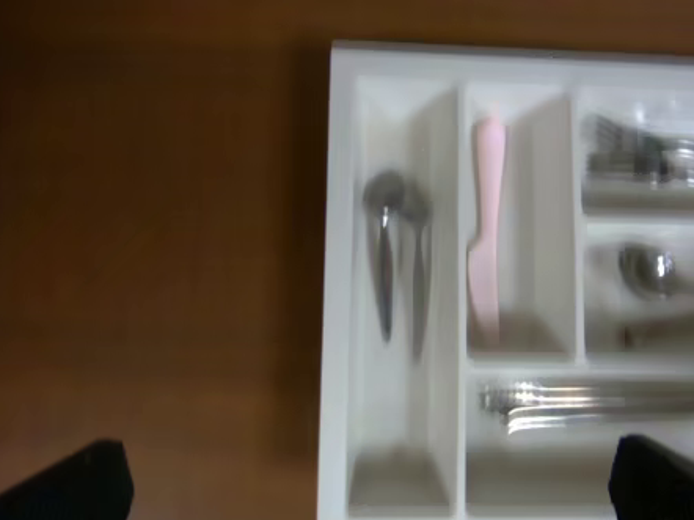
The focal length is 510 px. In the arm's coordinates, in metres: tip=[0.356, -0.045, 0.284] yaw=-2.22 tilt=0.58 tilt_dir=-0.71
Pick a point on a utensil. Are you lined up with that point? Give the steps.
Utensil: at (490, 132)
Where the gripper would land: (357, 376)
Error right in the image ≈ 0.102 m
Error up in the image ≈ 0.192 m
Image right, in the arm's axes = (cos(yaw), sin(yaw)) = (cos(-2.22), sin(-2.22)) = (-0.605, -0.797)
Image up, in the arm's axes = (-sin(yaw), cos(yaw)) = (0.797, -0.605)
Move = error right × image right + error up × image up = 0.102 × (-0.605, -0.797) + 0.192 × (0.797, -0.605) = (0.091, -0.197) m
Target = tip + move = (0.356, -0.045) + (0.091, -0.197) = (0.447, -0.242) m
Length of the move = √(0.091² + (-0.197)²) = 0.217 m
Lined up (within 0.02 m)? 0.217 ≥ 0.02, so no
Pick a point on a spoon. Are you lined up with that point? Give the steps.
Spoon: at (647, 267)
Where the gripper would land: (357, 376)
Error right in the image ≈ 0.220 m
Error up in the image ≈ 0.084 m
Image right, in the arm's axes = (cos(yaw), sin(yaw)) = (cos(-2.22), sin(-2.22)) = (-0.605, -0.797)
Image up, in the arm's axes = (-sin(yaw), cos(yaw)) = (0.797, -0.605)
Move = error right × image right + error up × image up = 0.220 × (-0.605, -0.797) + 0.084 × (0.797, -0.605) = (-0.066, -0.226) m
Target = tip + move = (0.356, -0.045) + (-0.066, -0.226) = (0.290, -0.271) m
Length of the move = √((-0.066)² + (-0.226)²) = 0.235 m
Lined up (within 0.02 m)? 0.235 ≥ 0.02, so no
